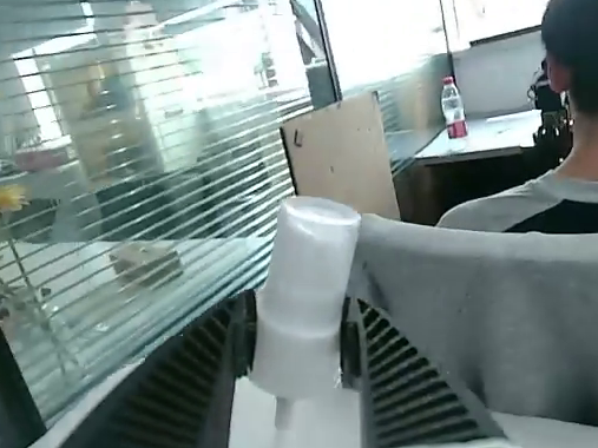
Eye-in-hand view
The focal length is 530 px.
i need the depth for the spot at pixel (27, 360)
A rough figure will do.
79 centimetres
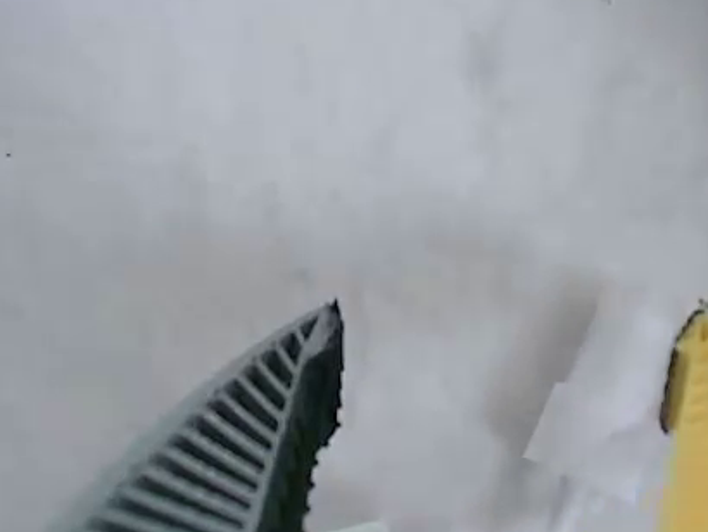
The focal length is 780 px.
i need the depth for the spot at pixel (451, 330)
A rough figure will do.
18 centimetres
